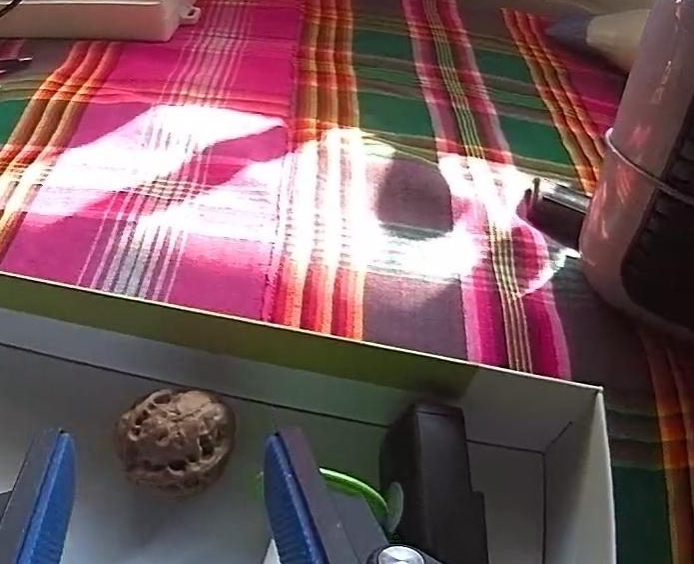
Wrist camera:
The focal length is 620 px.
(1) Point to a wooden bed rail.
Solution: Not in the image
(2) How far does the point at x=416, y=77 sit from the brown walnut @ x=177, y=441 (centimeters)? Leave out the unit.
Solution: 25.2
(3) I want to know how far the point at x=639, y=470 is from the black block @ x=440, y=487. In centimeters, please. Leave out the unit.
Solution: 8.9
